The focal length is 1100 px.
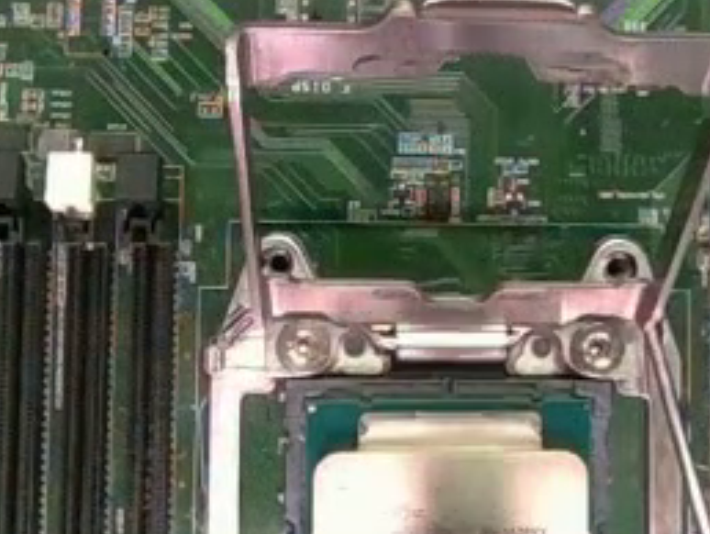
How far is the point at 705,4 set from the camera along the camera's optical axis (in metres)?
0.18

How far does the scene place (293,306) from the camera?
0.576 feet

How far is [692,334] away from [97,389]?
3.76 inches

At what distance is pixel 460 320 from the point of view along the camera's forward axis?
17.4 centimetres

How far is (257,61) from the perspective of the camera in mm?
129

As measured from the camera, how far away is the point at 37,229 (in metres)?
0.17

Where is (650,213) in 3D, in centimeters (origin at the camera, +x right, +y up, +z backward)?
(4.9, 0.9, -17.8)

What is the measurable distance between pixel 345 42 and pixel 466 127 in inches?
2.27

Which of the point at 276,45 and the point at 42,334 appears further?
the point at 42,334

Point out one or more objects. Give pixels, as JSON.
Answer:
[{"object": "cpu cover", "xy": [482, 37]}]

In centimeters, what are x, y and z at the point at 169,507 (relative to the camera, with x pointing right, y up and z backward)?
(-2.9, -3.7, -17.8)

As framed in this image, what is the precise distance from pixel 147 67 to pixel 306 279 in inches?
1.70

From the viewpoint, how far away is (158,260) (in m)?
0.18

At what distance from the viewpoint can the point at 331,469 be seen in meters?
0.17

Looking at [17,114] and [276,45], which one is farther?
[17,114]

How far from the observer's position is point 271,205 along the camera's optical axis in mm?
178

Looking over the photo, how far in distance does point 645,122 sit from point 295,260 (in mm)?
62
